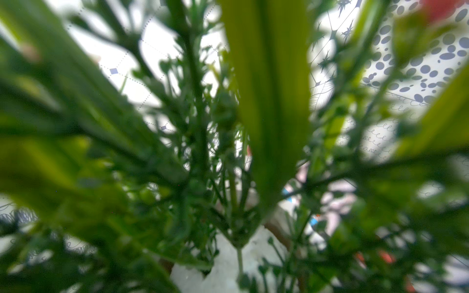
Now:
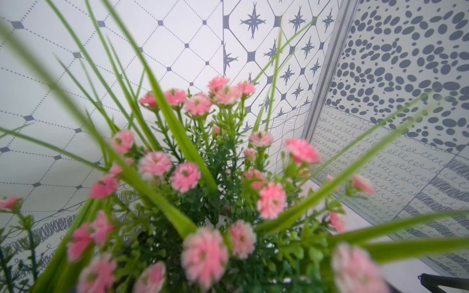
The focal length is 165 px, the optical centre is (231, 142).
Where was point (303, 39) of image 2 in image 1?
out of view
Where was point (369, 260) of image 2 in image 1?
moved
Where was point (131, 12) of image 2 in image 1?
out of view
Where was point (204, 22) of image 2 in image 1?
out of view
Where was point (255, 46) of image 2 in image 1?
out of view
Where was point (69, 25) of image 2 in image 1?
out of view
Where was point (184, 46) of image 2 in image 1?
out of view
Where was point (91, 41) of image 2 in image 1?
out of view
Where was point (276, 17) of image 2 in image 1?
out of view
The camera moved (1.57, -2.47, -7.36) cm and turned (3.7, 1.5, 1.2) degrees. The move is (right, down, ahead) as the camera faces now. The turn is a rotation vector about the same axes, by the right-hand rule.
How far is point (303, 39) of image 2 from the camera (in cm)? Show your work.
Match in image 1: out of view, so can't triangulate
Depth by eye ≈ 40.7 cm
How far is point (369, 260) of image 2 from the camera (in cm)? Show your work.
Match in image 1: it moved, so can't triangulate
Depth by eye ≈ 6.4 cm
